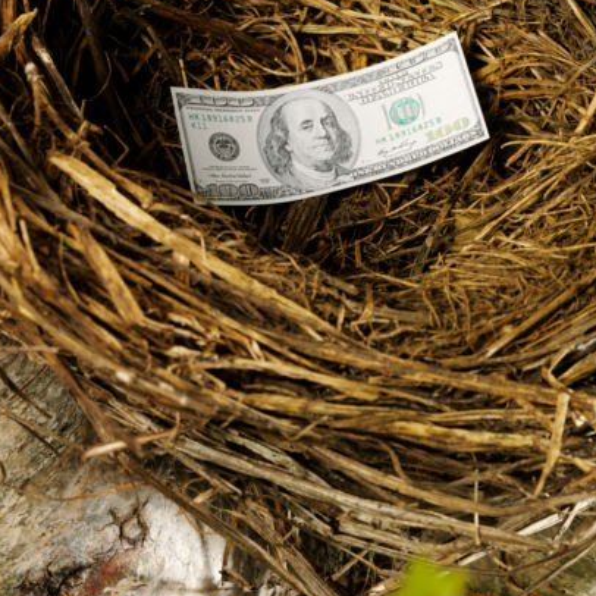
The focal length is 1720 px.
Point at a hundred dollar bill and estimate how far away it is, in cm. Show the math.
Location: (331, 128)
Edge pixels: (187, 159), (477, 99)
Size in the image = √((477 - 187)² + (159 - 99)²) = 296 px
Physical size ≈ 6.0 cm
Depth = focal length × physical size / size in the image = 1720 × 6.0 / 296 = 34.9 cm
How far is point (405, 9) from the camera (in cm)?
35.6
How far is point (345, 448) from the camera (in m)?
0.279
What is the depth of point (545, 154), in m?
0.347
